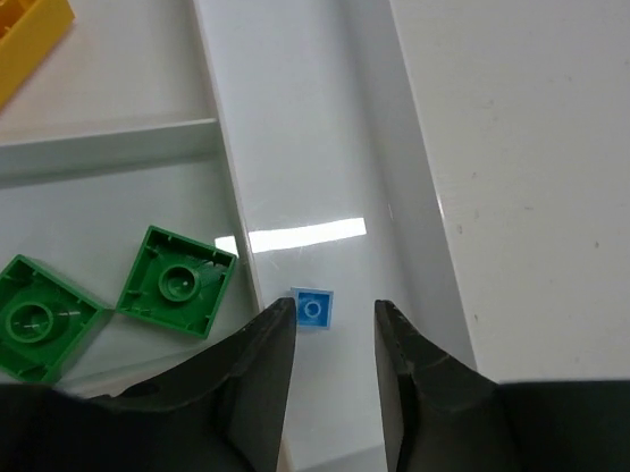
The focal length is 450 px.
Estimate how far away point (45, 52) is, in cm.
16.6
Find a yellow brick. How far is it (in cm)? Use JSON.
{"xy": [19, 28], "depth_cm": 14.9}
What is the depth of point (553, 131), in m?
0.24
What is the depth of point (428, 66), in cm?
22.3
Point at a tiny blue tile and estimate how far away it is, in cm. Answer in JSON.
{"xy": [313, 309], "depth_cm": 18.4}
